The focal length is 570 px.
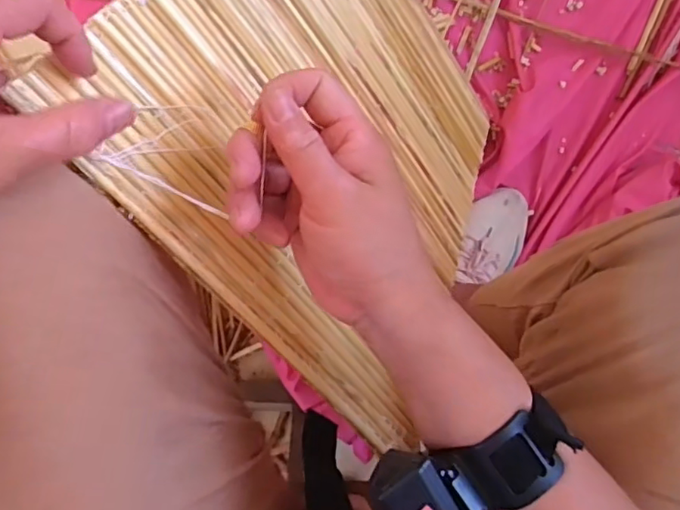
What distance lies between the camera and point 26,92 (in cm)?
25.8

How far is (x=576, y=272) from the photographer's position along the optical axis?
14.24 inches

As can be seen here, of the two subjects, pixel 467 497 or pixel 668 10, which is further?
pixel 668 10

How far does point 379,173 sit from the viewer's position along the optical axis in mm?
266

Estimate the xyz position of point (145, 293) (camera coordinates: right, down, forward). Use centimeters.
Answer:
(-9.4, 1.8, 29.2)

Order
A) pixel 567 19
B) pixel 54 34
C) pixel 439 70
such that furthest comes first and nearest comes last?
1. pixel 567 19
2. pixel 439 70
3. pixel 54 34

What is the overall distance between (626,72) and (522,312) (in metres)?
0.421

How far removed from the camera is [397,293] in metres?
0.267

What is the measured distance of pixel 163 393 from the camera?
313 mm

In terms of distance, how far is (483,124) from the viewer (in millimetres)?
649

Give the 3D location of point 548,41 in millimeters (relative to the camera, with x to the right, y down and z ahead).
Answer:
(251, -255, 655)

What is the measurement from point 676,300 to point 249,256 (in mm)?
237

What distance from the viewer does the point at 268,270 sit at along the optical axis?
353 mm

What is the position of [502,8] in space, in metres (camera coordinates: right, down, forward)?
(0.194, -0.293, 0.652)

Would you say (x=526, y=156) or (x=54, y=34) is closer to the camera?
(x=54, y=34)

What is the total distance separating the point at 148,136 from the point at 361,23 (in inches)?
10.33

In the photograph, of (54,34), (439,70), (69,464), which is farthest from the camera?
(439,70)

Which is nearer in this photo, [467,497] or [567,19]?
[467,497]

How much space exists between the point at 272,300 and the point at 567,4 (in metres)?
0.551

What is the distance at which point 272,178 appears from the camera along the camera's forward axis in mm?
293

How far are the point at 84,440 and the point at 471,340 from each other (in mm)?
188

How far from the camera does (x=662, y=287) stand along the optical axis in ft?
0.987

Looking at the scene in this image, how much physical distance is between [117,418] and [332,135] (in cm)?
17.0
